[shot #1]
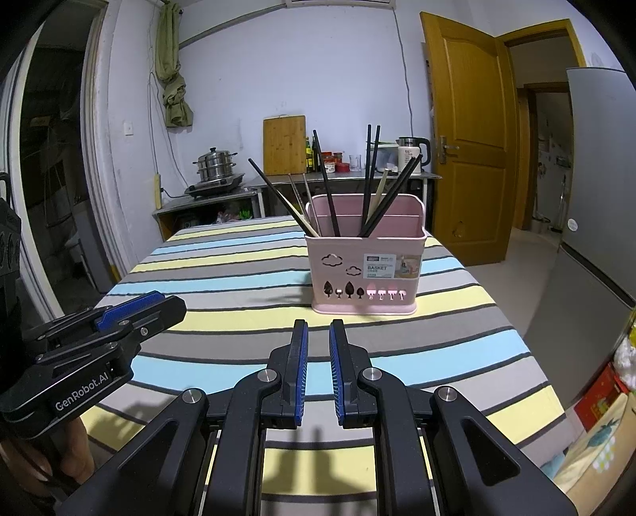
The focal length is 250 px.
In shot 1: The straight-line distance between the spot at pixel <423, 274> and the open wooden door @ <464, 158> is 1.4 m.
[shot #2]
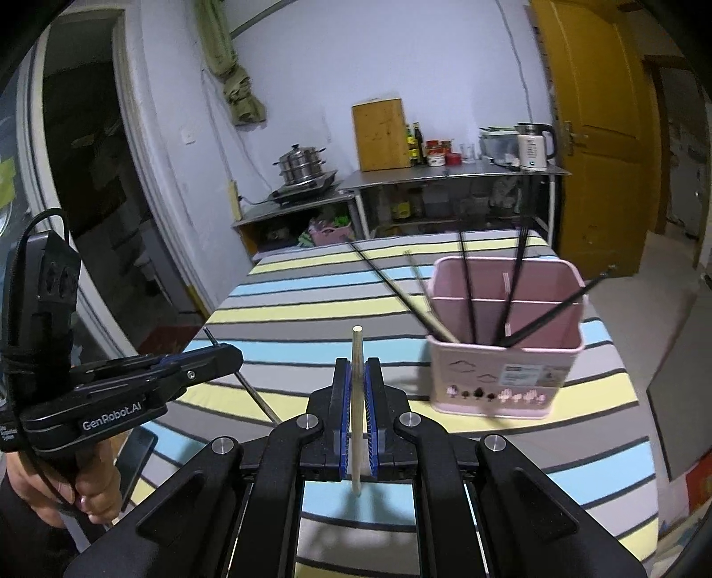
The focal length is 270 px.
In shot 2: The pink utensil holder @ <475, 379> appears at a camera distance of 0.2 m.
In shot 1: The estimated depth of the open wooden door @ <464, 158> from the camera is 1.3 m.
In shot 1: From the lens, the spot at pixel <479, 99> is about 1.1 m away.
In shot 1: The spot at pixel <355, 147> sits 1.6 m from the camera.
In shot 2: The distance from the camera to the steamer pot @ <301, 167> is 1.3 m.
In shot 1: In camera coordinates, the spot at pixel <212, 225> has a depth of 0.8 m.
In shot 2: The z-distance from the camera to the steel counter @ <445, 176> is 1.1 m.
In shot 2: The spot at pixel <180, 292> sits 1.8 m from the camera.
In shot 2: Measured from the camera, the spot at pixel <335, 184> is 1.5 m away.
